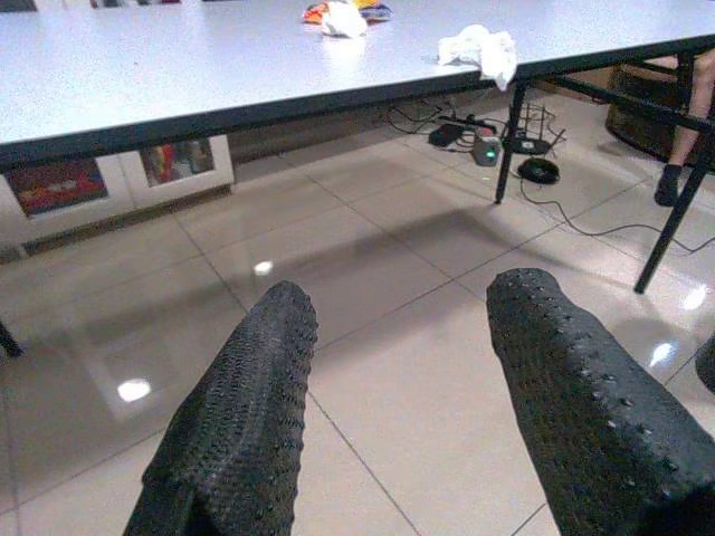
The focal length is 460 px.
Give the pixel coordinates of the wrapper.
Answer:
(343,15)

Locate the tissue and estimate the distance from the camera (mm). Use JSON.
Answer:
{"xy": [480, 48], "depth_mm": 503}

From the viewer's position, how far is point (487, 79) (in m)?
0.54

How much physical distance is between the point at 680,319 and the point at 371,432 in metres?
0.85

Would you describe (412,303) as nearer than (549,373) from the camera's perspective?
No

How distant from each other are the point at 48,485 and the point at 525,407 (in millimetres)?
1022

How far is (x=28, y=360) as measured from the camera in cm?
103.3

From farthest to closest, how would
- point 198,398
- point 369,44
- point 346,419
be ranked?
point 346,419 → point 369,44 → point 198,398

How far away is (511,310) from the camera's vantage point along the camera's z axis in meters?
0.09

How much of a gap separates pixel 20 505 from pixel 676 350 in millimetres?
1389

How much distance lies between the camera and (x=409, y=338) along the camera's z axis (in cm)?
109.9

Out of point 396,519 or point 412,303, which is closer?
point 396,519

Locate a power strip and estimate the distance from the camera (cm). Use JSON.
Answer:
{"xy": [492, 140], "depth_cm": 184.1}

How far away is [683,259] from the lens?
1350mm

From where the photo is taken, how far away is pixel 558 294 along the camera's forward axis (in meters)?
0.09

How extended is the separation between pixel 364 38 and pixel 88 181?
1.06 meters

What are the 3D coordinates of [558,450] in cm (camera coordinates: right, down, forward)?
(3.0, 2.8, 6.9)

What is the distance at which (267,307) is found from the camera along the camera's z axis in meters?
0.09

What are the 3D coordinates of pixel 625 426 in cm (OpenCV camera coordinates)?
(3.4, 2.0, 5.8)

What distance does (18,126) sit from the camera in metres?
0.36
